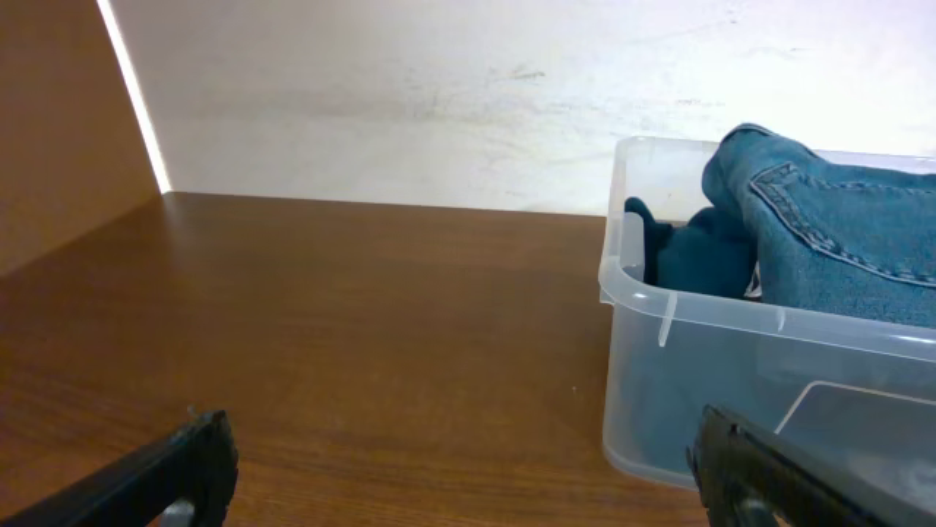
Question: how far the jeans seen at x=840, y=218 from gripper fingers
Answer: 11.3 in

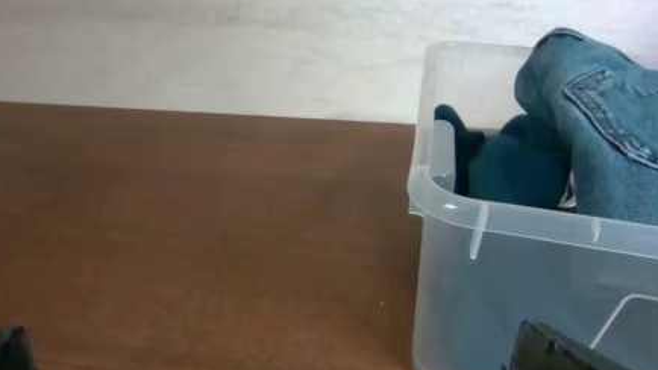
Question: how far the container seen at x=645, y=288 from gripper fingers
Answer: 7.4 in

